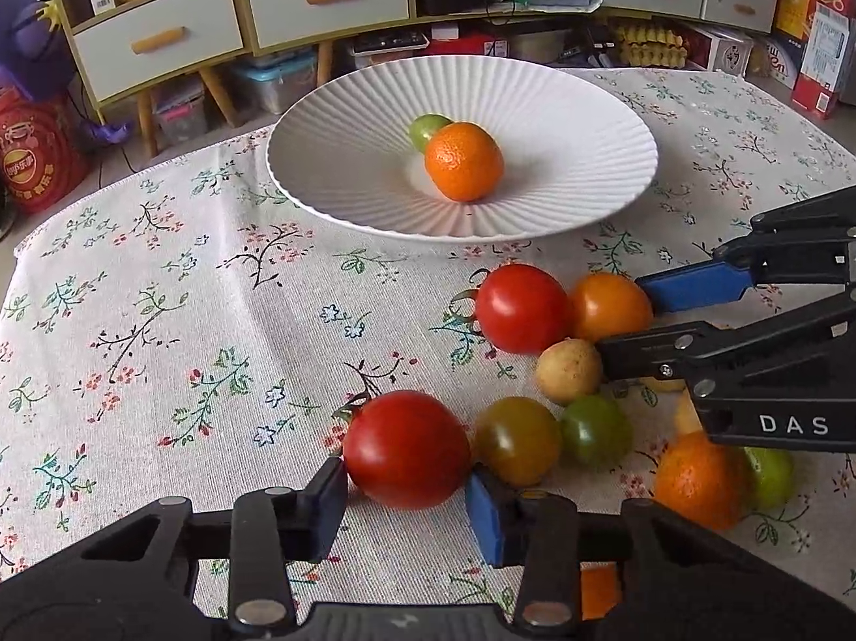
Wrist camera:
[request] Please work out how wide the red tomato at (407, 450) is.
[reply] 3.8 centimeters
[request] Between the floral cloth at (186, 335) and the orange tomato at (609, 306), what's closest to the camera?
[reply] The orange tomato
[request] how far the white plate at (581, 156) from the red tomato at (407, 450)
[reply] 19.4 centimeters
